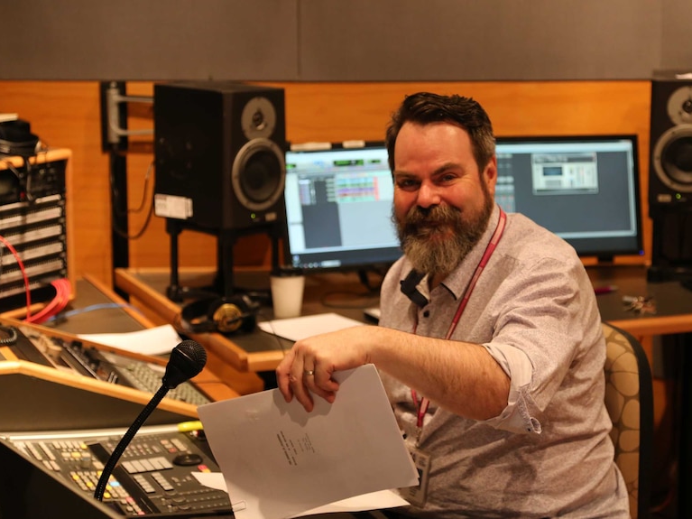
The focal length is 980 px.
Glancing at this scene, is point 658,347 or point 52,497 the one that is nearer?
point 52,497

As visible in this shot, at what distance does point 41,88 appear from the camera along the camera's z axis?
309 cm

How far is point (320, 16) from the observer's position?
3.20 metres

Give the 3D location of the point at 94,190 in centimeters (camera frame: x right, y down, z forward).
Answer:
(-82, -22, 318)

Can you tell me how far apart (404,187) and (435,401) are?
0.54m

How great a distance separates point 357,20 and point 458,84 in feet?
1.35

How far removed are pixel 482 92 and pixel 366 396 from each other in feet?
7.34

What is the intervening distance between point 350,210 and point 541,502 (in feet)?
4.87

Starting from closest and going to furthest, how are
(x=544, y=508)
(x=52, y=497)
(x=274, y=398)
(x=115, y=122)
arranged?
(x=52, y=497), (x=274, y=398), (x=544, y=508), (x=115, y=122)

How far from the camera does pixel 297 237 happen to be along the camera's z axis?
295cm

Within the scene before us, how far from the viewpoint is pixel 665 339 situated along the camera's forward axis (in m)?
3.43

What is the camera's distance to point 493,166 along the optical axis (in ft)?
6.17

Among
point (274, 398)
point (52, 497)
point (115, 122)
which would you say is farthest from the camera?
point (115, 122)

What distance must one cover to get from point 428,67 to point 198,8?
2.59ft

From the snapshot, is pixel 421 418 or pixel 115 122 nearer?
pixel 421 418

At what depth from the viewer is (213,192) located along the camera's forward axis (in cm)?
269

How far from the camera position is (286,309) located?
108 inches

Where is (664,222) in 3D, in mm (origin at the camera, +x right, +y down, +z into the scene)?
(1072, -125, 3275)

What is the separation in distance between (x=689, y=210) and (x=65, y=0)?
6.83ft

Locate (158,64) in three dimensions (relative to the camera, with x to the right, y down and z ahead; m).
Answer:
(-0.60, -0.62, 3.12)

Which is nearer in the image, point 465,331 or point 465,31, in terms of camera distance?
point 465,331

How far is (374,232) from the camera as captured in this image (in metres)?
3.03

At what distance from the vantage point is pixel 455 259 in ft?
5.96
